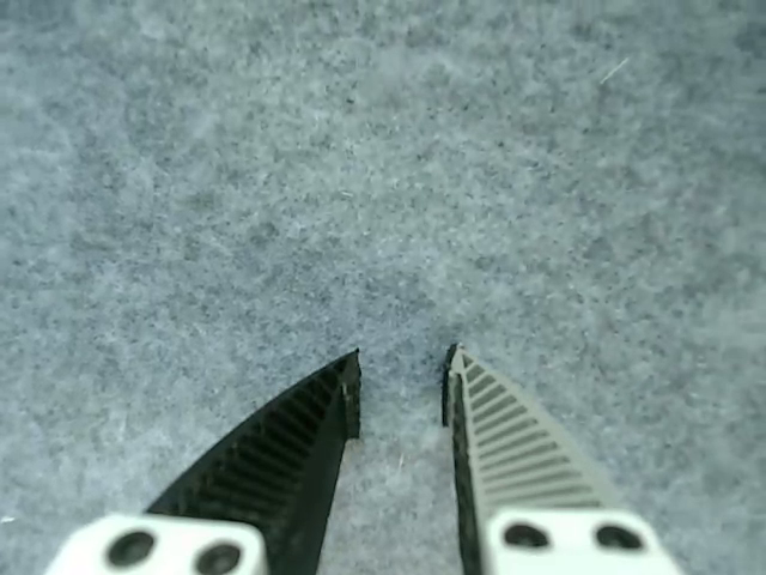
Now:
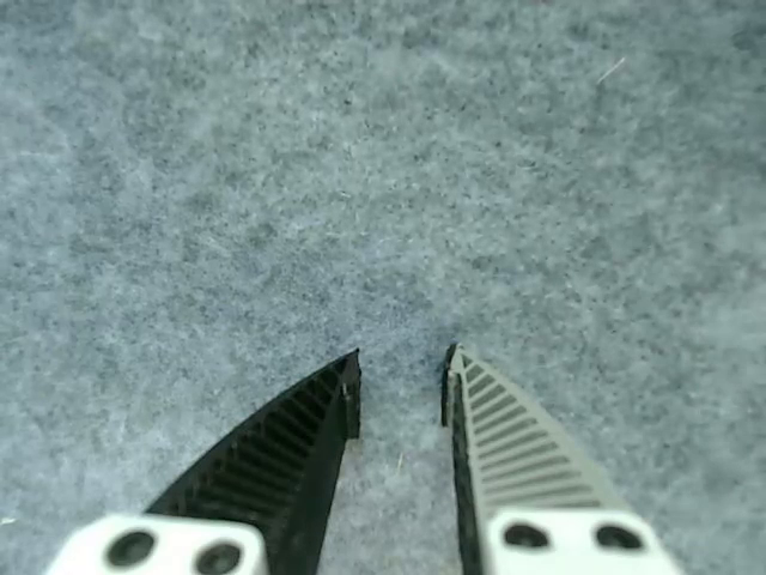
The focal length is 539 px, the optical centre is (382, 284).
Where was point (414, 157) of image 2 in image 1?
[417, 157]
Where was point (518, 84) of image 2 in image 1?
[522, 84]
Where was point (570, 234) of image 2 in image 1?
[572, 234]
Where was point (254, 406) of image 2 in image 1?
[254, 405]
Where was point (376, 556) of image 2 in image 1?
[377, 555]
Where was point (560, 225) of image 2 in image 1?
[563, 226]
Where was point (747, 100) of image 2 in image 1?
[749, 101]
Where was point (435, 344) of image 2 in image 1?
[436, 344]
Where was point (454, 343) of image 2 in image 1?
[454, 343]
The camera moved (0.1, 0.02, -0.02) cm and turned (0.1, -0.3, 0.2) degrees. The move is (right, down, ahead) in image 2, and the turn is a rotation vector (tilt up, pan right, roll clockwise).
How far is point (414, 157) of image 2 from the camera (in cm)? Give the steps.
In image 1: (417, 157)
Lens distortion: small
With the camera's turn undone = (417, 157) rotated by (-0.1, 0.3, -0.2) degrees = (419, 158)
Parallax in x = 419 − 414 = 5 px, too small to triangulate
Depth by eye ≈ 11.9 cm
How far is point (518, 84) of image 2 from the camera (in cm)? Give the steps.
In image 1: (522, 84)
Lens distortion: small
With the camera's turn undone = (522, 84) rotated by (-0.1, 0.3, -0.2) degrees = (524, 84)
Parallax in x = 524 − 518 = 6 px, too small to triangulate
Depth by eye ≈ 11.6 cm
